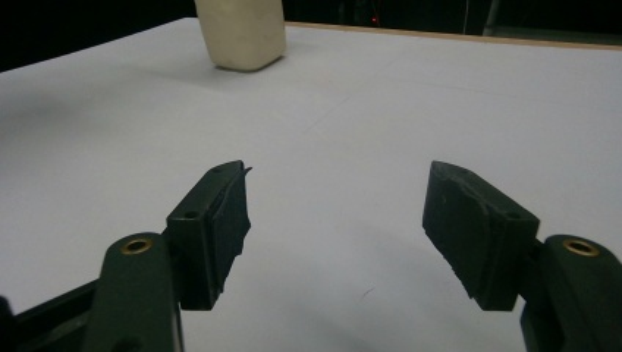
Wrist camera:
[INFO] distance from camera to point (430,18): 1.519 meters
[INFO] distance from camera to point (299,338): 0.130 meters
[INFO] distance from camera to point (355,16): 1.740 meters
[INFO] distance from camera to point (423,143): 0.233 meters
[INFO] distance from camera to point (49,154): 0.265 meters
[INFO] distance from camera to point (520,85): 0.293 meters
[INFO] point (143,52) camera range: 0.486 meters
